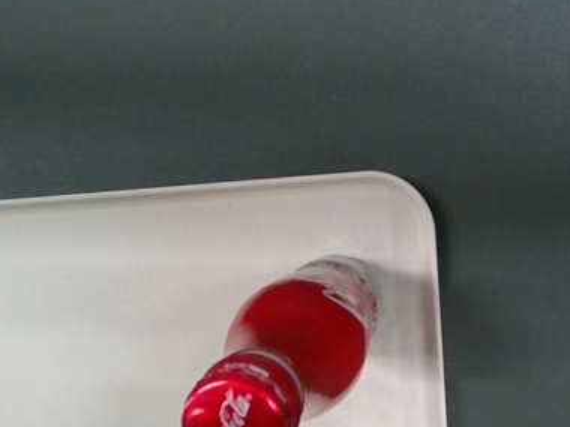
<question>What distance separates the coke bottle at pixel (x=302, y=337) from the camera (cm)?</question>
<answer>19.2 centimeters.</answer>
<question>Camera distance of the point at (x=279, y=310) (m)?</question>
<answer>0.203 meters.</answer>
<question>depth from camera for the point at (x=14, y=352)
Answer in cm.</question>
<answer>36.1 centimeters.</answer>
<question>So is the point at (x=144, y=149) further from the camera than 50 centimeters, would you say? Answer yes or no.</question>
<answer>No.</answer>
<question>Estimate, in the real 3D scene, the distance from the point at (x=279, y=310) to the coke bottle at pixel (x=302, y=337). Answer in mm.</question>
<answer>15 millimeters.</answer>
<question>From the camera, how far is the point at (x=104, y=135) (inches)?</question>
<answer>13.8 inches.</answer>
